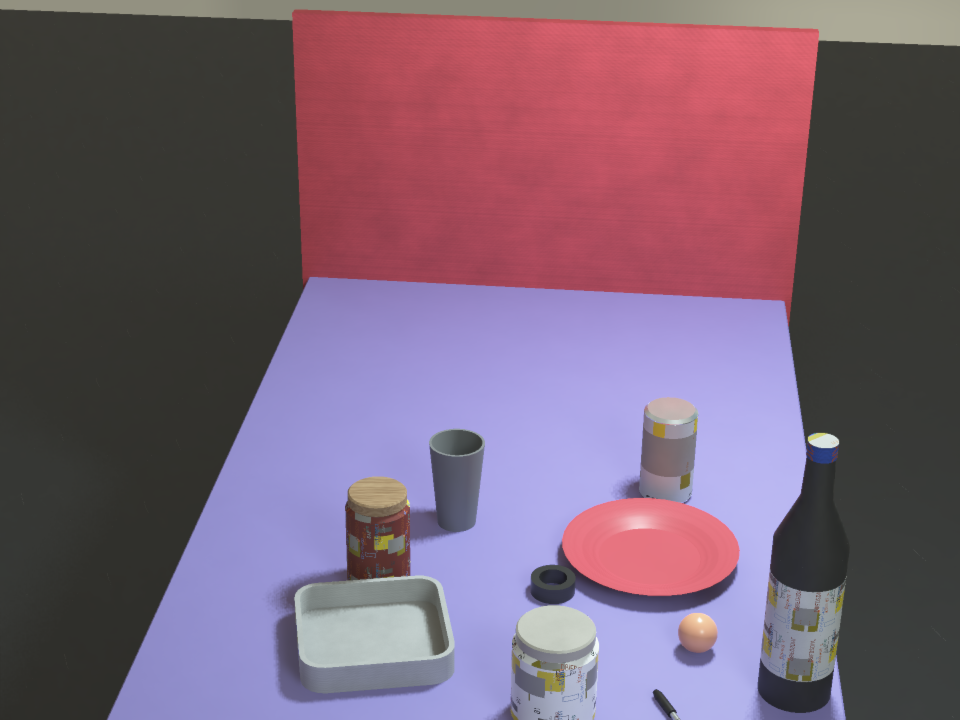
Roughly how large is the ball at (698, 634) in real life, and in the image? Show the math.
Physical size ≈ 4.1 cm
Edges: (698, 613), (698, 652)
Size in pixels = 652 - 613 = 39 px
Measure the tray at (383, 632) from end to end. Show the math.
Physical size ≈ 16.8 cm
Edges: (297, 640), (450, 627)
Size in pixels = √((450 - 297)² + (640 - 627)²) = 154 px
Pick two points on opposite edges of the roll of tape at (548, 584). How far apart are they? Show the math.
Physical size ≈ 4.9 cm
Edges: (531, 584), (574, 584)
Size in pixels = 574 - 531 = 43 px
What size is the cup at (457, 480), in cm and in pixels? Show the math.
Physical size ≈ 12.2 cm
Edges: (457, 429), (457, 531)
Size in pixels = 531 - 429 = 102 px
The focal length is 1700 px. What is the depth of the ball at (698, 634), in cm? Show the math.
Distance = focal length · physical size / size in pixels = 1700 · 4.1 / 39 = 178.7 cm
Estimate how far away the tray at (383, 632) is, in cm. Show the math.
Distance = focal length · physical size / size in pixels = 1700 · 16.8 / 154 = 185.5 cm
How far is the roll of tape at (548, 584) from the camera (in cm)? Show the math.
Distance = focal length · physical size / size in pixels = 1700 · 4.9 / 43 = 193.7 cm
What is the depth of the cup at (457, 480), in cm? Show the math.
Distance = focal length · physical size / size in pixels = 1700 · 12.2 / 102 = 203.3 cm
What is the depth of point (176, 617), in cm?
188.4
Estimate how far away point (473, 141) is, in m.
2.575
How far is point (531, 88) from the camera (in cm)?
252.8
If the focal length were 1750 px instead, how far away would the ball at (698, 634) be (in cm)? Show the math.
Distance = focal length · physical size / size in pixels = 1750 · 4.1 / 39 = 184.0 cm
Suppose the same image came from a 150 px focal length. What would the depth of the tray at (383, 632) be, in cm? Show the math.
Distance = focal length · physical size / size in pixels = 150 · 16.8 / 154 = 16.4 cm
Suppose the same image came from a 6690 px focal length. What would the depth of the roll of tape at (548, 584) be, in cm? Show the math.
Distance = focal length · physical size / size in pixels = 6690 · 4.9 / 43 = 762.3 cm
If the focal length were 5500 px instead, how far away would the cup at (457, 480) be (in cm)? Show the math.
Distance = focal length · physical size / size in pixels = 5500 · 12.2 / 102 = 657.8 cm
